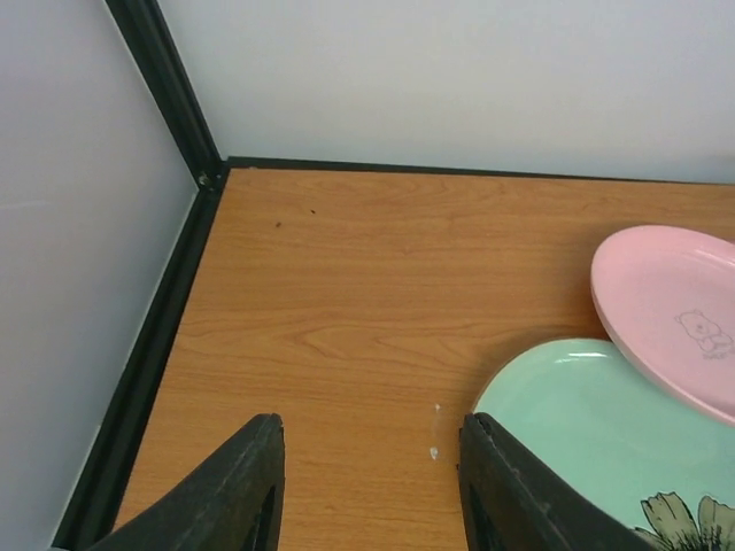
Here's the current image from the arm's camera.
If you faced the camera, which of your ears, left or right, would be farther from the mint green plate seen at (644,456)?
Answer:
right
Is the pink plate seen at (662,278) most distant from the right or left edge of the photo?
Answer:
left
